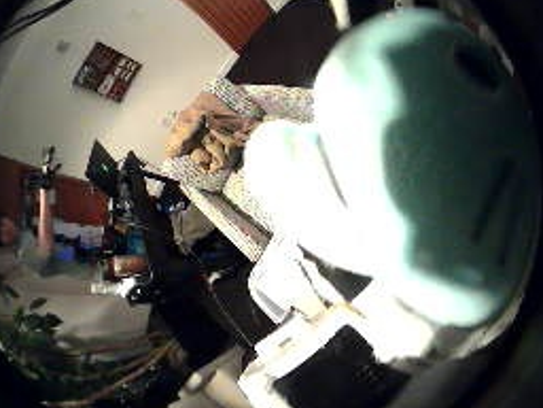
[request] What's the camera depth reading for point (204, 222)? Give it in inches. Return JSON.
[reply] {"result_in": 44.5}
[request] Estimate the camera's range to point (164, 260). Give it in inches. Return JSON.
[reply] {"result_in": 23.9}
[request] Give me the direct distance from point (164, 260) to point (232, 230). Give it in inches. Return JSON.
[reply] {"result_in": 13.7}
[request] Checking: how far is point (232, 230) from my camera right now? Give it in inches. Return JSON.
[reply] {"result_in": 27.4}
